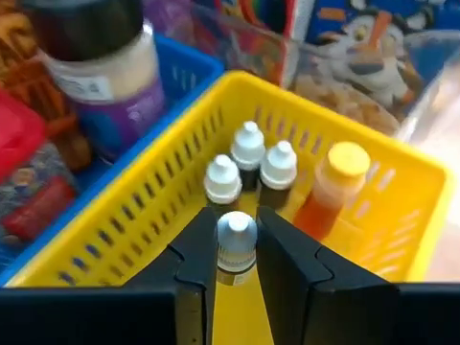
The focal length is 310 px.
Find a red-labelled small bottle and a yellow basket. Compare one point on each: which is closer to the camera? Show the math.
Red-labelled small bottle: pixel (342, 168), depth ~ 11.7 cm
Yellow basket: pixel (384, 234), depth ~ 14.3 cm
Compare the depths: 11.7 < 14.3
Closer to the camera: red-labelled small bottle
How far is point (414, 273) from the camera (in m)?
0.104
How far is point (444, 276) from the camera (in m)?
0.157
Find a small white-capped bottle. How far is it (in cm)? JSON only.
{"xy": [248, 144], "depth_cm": 15.3}
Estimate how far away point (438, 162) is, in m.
0.125
